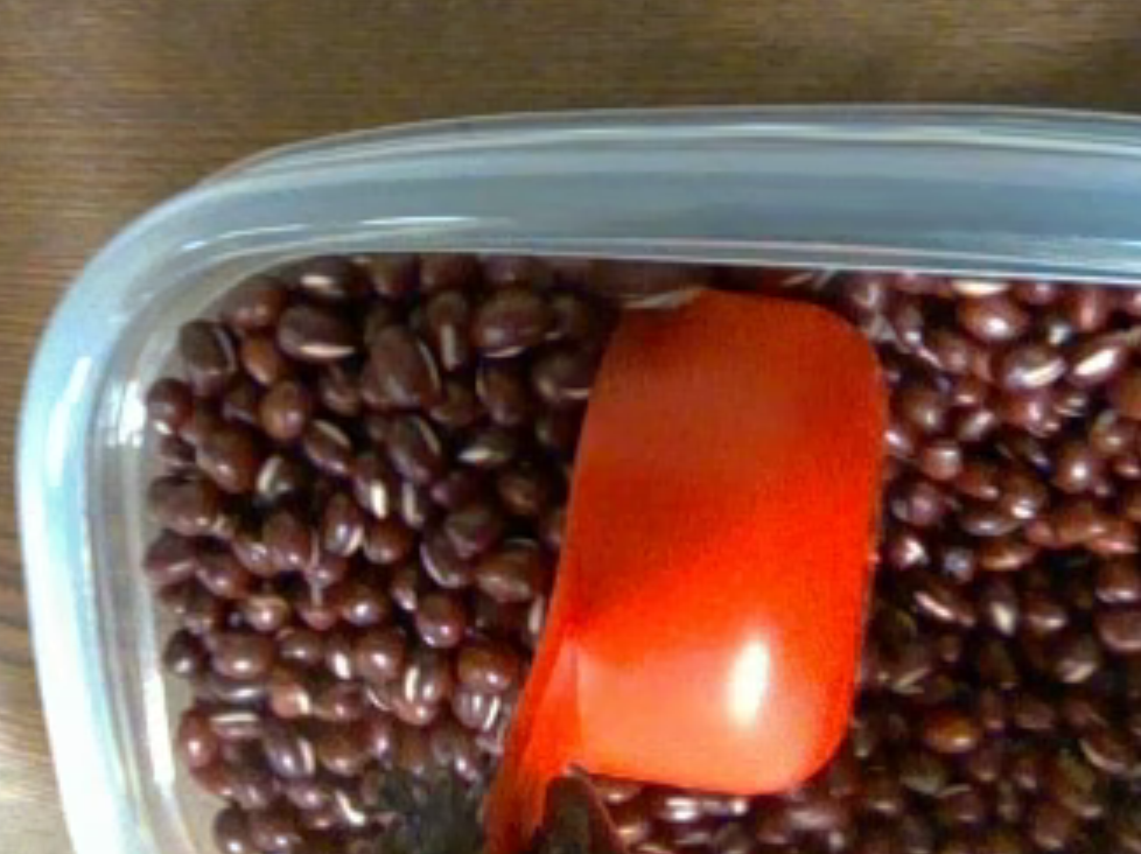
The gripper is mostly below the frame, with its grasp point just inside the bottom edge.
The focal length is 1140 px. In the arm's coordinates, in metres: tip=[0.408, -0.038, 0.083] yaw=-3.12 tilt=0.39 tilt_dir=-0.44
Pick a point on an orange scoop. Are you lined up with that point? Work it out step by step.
Orange scoop: pixel (708, 614)
Where the gripper would land: (724, 499)
Offset right in the image: about 0.011 m
Offset up in the image: about 0.012 m, ignoring height (the point only appears below the landing spot because of the viewpoint)
Image right, in the arm's axes = (cos(yaw), sin(yaw)) = (cos(-3.12), sin(-3.12)) = (-1.000, -0.022)
Image up, in the arm's axes = (-sin(yaw), cos(yaw)) = (0.022, -1.000)
Move = offset right * image right + offset up * image up = 0.011 * (-1.000, -0.022) + 0.012 * (0.022, -1.000) = (-0.011, -0.012) m
Target = tip + move = (0.408, -0.038) + (-0.011, -0.012) = (0.397, -0.050) m
Length of the move = sqrt((-0.011)^2 + (-0.012)^2) = 0.016 m
Lined up (within 0.02 m)? 0.016 < 0.02, so yes
